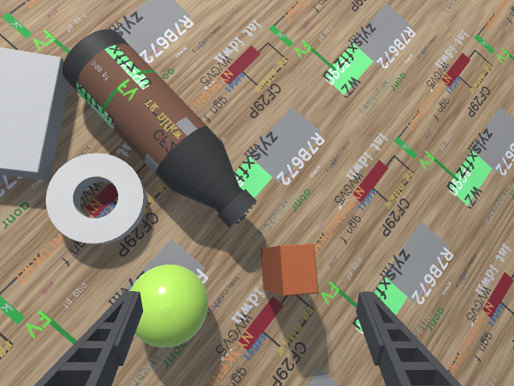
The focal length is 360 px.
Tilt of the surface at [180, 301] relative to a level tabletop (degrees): 22
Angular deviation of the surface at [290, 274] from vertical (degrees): 90
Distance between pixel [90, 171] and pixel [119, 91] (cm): 6.6
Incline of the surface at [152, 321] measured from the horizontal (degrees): 23
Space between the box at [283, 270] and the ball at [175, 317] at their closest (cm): 4.7
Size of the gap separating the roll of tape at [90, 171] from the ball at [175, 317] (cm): 3.4
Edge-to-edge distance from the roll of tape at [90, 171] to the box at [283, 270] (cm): 10.1
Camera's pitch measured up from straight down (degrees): 15
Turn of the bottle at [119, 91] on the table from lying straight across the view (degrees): 45
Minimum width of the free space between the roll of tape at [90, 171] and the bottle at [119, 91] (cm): 1.0
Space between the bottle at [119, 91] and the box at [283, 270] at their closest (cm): 3.2
